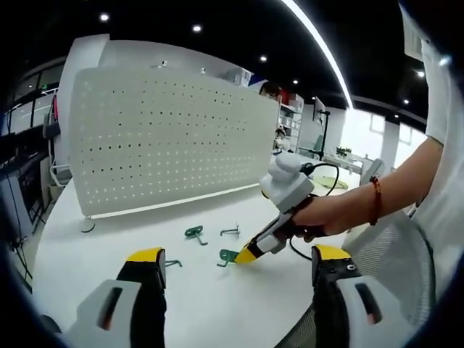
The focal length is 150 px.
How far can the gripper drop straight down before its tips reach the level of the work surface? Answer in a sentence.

The tool tip's height over the work surface is 14.8 centimetres.

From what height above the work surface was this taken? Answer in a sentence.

The camera is 23.6 centimetres above the work surface.

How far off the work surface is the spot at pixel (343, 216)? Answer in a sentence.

Measured up from the work surface, the spot at pixel (343, 216) is at 14.9 centimetres.

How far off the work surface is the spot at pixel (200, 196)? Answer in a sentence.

Measured up from the work surface, the spot at pixel (200, 196) is at 0.0 centimetres.

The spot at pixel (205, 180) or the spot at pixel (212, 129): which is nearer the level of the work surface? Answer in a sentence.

The one that's lower is the spot at pixel (205, 180).

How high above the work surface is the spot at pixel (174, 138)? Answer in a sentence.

The spot at pixel (174, 138) is 19.2 centimetres above the work surface.

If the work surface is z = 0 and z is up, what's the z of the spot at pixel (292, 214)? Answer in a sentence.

Relative to the work surface, the height of the spot at pixel (292, 214) is 13.1 centimetres.

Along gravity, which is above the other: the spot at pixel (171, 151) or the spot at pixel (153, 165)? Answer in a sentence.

Of the spot at pixel (171, 151) and the spot at pixel (153, 165), the spot at pixel (171, 151) is higher.

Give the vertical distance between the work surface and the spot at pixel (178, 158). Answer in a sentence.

The spot at pixel (178, 158) is 13.7 centimetres above the work surface.

